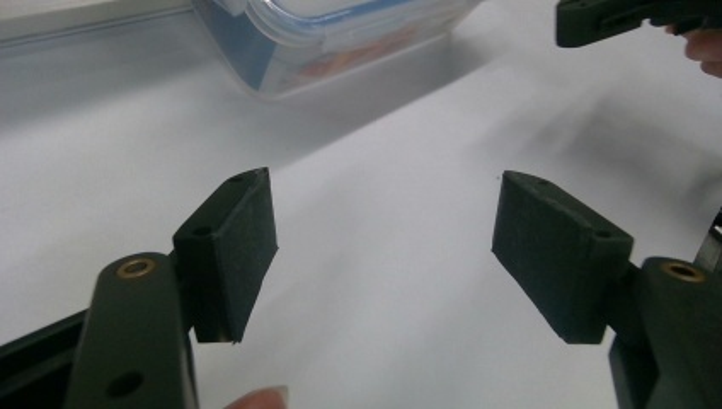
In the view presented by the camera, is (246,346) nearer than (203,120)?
Yes

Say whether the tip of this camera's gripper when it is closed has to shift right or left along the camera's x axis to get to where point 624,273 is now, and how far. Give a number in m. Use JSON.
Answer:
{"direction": "right", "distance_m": 0.047}

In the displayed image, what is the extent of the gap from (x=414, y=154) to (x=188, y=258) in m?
0.165

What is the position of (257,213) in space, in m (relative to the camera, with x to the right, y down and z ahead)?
(-0.027, 0.002, 0.096)

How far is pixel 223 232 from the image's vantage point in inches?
2.89

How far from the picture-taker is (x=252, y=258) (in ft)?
0.301

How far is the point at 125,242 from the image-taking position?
146 millimetres

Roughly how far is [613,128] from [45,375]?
14.50 inches

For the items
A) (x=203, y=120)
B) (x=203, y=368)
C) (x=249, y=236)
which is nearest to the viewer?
(x=249, y=236)

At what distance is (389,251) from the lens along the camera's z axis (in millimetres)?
183

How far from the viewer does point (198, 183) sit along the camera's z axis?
16.8cm

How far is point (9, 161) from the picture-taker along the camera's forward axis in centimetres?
14.7

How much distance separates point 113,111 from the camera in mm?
171

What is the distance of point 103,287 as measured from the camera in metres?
0.066

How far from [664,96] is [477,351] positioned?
35.8cm

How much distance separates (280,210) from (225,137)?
0.048 metres

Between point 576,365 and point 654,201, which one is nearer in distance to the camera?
point 576,365

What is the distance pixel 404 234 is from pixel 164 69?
0.495 ft

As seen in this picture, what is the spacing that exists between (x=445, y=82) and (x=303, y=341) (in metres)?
0.197

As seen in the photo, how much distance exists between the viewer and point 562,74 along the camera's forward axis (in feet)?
1.037

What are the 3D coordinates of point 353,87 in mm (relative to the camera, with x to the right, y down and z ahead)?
(-5, -72, 228)

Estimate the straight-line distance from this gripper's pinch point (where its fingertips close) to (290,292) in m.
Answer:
0.074

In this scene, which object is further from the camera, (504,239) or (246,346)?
(246,346)

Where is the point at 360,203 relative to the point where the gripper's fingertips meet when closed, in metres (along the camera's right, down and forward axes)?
(-0.005, 0.004, 0.082)

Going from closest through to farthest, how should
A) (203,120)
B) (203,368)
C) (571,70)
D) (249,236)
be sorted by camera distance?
(249,236) < (203,368) < (203,120) < (571,70)

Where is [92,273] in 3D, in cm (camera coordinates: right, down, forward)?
(-10.1, 2.6, 13.7)

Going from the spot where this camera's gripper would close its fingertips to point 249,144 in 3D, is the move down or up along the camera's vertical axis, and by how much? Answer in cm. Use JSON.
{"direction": "up", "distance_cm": 2.6}
